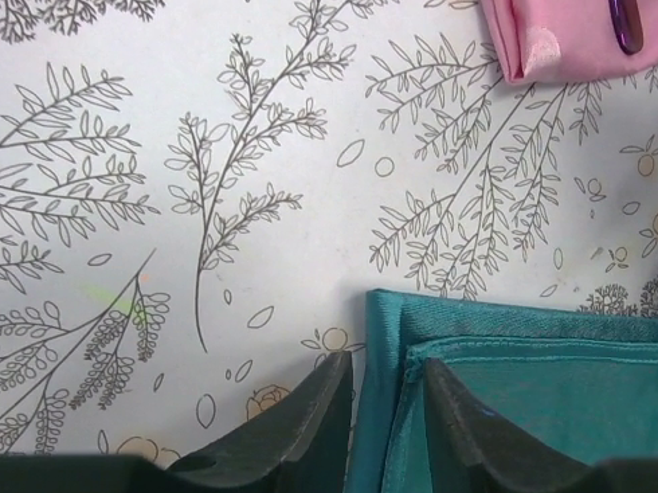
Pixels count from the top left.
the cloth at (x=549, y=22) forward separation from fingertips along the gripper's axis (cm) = 8.5
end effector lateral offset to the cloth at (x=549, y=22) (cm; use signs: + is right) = 4.9
